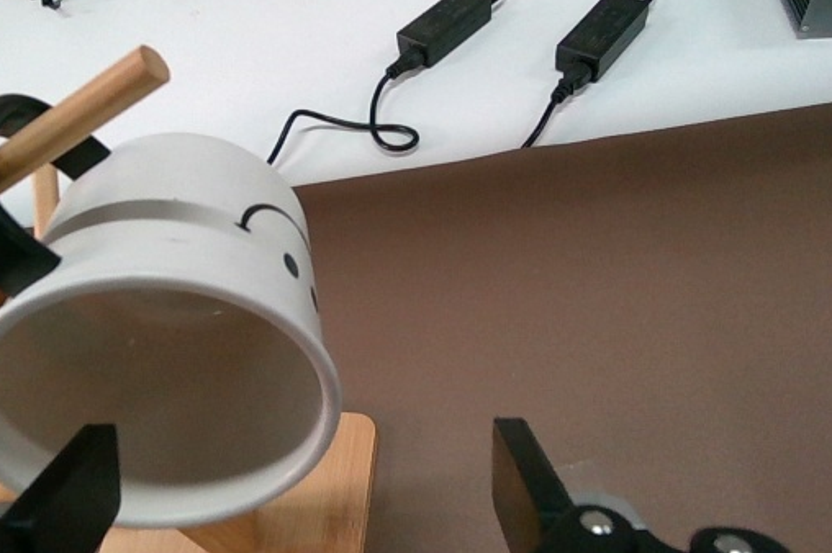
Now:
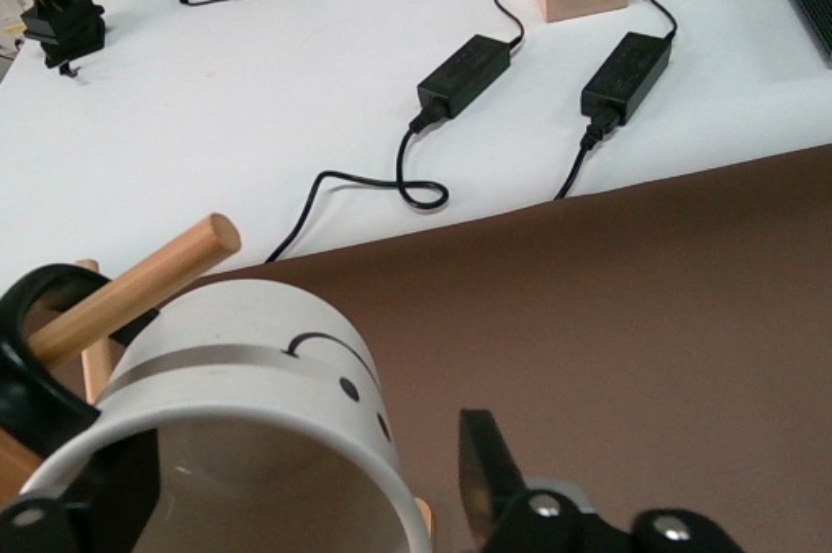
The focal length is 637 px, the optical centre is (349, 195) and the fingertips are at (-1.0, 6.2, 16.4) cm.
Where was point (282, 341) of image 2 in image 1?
[236, 210]
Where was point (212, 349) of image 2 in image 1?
[165, 204]
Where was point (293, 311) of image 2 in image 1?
[247, 180]
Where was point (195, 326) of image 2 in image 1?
[149, 177]
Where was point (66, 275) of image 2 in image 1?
[22, 108]
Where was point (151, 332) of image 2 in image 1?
[103, 175]
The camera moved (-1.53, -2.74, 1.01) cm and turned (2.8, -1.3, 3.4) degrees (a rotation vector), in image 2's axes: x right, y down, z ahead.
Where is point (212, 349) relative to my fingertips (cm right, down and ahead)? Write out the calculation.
Same point in image 1: (165, 204)
Lens distortion: small
With the camera's turn undone = (165, 204) rotated by (-2.8, 1.3, -3.4) degrees = (182, 245)
Parallax in y = 245 - 349 = -104 px
Pixels from centre = 245 - 195 = 50 px
Depth = (focal length * move down - pixels from centre * move ahead) / parallax = (637 * (-2.74) - 50 * 1.01) / (-104) = (-1745.38 - 50.5) / (-104) = -1795.88 / (-104) = 17.3 cm
Right of the camera = (x - centre x) * depth / focal length = (212 - 349) * 17.3 / 637 = -3.7 cm
Down from the camera = (y - centre y) * depth / focal length = (349 - 195) * 17.3 / 637 = 4.2 cm
From the fingertips = (right, down, depth) - fingertips = (-3.7, 4.2, 17.3) - (-1.0, 6.2, 16.4) = (-2.7, -2.0, 0.9) cm
Between the fingers? no
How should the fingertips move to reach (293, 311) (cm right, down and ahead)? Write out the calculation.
Same point in image 1: (247, 180)
Lens distortion: small
With the camera's turn undone = (247, 180) rotated by (-2.8, 1.3, -3.4) degrees = (262, 217)
Parallax in y = 217 - 311 = -94 px
Pixels from centre = 217 - 195 = 22 px
Depth = (focal length * move down - pixels from centre * move ahead) / parallax = (637 * (-2.74) - 22 * 1.01) / (-94) = (-1745.38 - 22.22) / (-94) = -1767.6 / (-94) = 18.8 cm
Right of the camera = (x - centre x) * depth / focal length = (293 - 349) * 18.8 / 637 = -1.7 cm
Down from the camera = (y - centre y) * depth / focal length = (311 - 195) * 18.8 / 637 = 3.4 cm
From the fingertips = (right, down, depth) - fingertips = (-1.7, 3.4, 18.8) - (-1.0, 6.2, 16.4) = (-0.7, -2.8, 2.4) cm
Between the fingers? no
